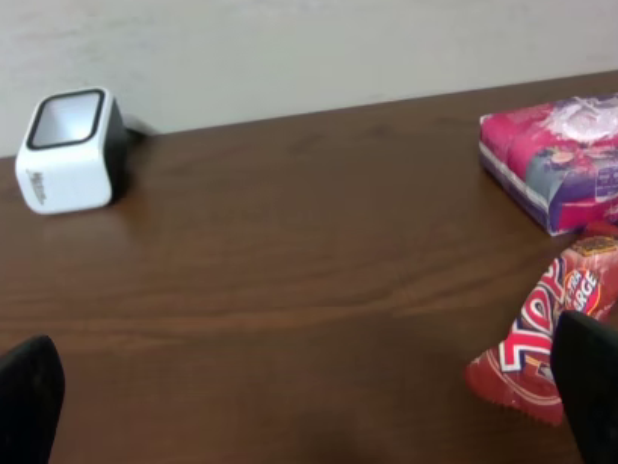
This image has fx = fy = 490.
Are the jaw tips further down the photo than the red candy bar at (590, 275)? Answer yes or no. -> yes
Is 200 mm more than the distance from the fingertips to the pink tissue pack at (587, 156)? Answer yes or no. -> no
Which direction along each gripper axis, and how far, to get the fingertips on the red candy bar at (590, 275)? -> 178 mm to the right, then 97 mm down, then 174 mm forward
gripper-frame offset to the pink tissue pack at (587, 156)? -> 207 mm to the right, then 50 mm down, then 254 mm forward
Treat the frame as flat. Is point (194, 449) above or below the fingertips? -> below
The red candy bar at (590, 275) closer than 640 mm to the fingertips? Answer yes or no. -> yes
